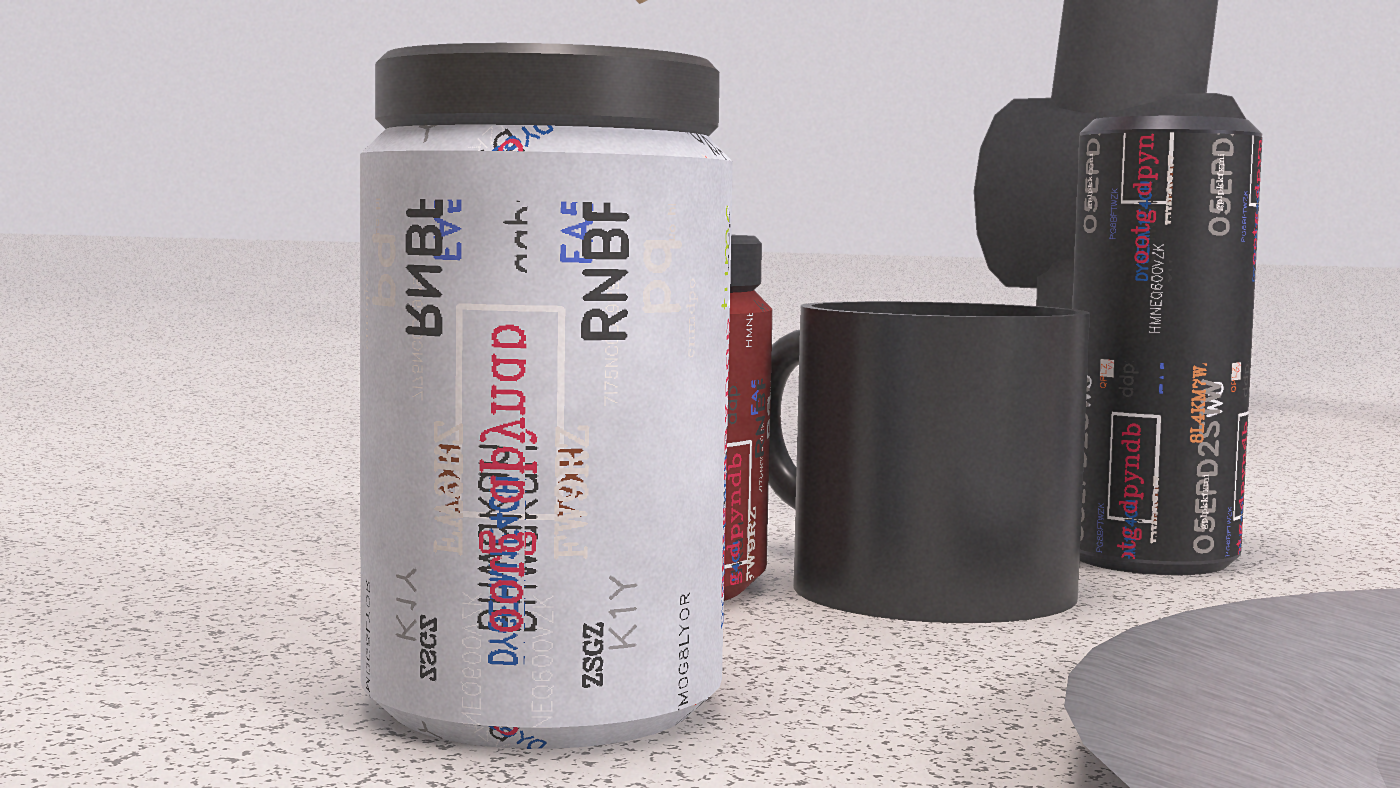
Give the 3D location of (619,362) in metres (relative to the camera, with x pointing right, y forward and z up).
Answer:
(-0.015, 0.327, 0.006)

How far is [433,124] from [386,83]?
0.62 inches

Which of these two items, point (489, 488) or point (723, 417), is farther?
point (723, 417)

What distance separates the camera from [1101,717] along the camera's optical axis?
31.3 cm

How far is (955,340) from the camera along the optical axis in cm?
44.1

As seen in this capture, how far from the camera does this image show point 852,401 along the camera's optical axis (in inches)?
17.84

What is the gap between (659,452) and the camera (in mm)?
333

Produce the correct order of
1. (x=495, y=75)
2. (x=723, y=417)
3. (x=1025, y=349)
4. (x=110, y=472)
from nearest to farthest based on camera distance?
(x=495, y=75) → (x=723, y=417) → (x=1025, y=349) → (x=110, y=472)

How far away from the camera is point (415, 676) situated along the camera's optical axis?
1.102 feet

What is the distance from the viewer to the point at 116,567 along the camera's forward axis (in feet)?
1.632

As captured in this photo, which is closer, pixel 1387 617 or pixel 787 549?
pixel 1387 617

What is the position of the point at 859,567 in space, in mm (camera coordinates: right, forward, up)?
(42, 455, -45)

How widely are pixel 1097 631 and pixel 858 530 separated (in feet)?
0.215

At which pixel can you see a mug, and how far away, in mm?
(935,458), 444 mm

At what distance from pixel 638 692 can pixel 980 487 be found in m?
0.141

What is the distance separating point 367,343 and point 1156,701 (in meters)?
0.167

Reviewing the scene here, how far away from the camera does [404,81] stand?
1.088 feet

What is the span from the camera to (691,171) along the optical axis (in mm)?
333
